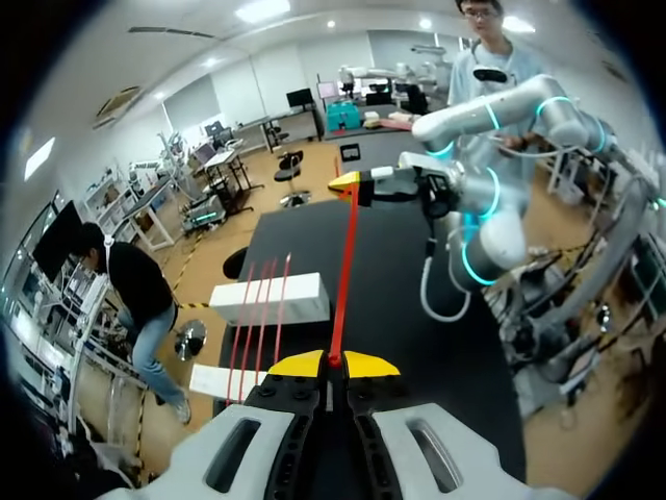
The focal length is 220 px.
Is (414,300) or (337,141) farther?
(337,141)

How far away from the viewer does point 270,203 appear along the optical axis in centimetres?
264.0

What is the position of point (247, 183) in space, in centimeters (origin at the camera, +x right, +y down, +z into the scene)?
(-145.3, -118.3, 319.0)

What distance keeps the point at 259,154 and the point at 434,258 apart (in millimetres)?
4817

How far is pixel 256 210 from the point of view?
8.456 feet

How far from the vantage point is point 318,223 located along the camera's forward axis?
789 millimetres

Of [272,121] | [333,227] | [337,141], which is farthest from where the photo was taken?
[272,121]

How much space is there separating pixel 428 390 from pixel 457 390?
6.4cm

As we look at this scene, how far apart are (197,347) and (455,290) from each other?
1.739 metres

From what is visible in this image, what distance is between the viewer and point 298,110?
3.626 metres

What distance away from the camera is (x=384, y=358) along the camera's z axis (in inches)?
16.72

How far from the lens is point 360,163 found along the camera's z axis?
67.68 inches

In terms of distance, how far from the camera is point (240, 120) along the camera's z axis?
13.599 ft

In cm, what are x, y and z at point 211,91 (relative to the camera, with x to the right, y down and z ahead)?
(-300.7, -397.3, 347.1)

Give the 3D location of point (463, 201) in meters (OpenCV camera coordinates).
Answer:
(0.213, -0.095, 0.322)

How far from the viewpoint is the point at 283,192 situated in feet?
9.192

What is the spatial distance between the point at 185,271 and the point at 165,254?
2.578 feet

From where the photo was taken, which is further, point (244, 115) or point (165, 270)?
point (244, 115)

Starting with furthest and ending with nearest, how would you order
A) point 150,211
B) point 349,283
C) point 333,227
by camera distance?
1. point 150,211
2. point 333,227
3. point 349,283

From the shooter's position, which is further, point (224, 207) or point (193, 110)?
point (193, 110)

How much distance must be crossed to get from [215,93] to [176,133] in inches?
96.26

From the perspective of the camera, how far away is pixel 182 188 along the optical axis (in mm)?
2224

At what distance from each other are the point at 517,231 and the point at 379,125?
5.617 feet
